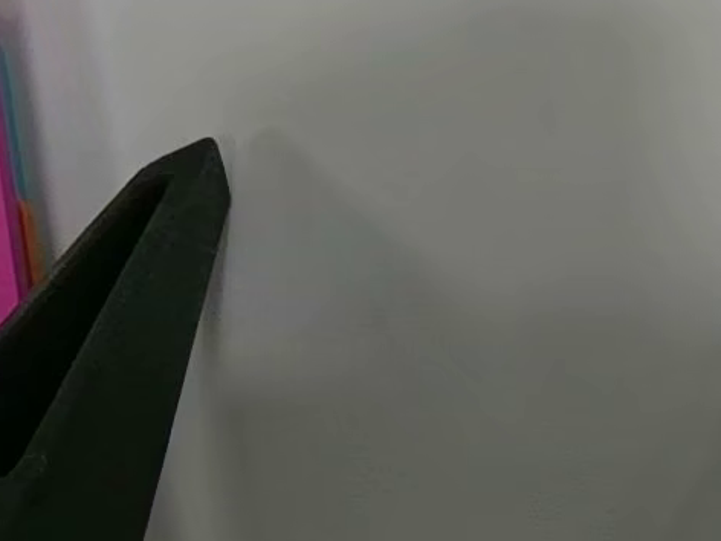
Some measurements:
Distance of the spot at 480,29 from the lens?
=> Close to 13.6 cm.
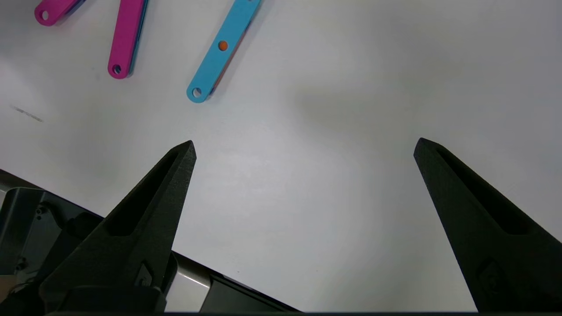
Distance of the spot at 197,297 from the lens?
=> Close to 39.5 cm.
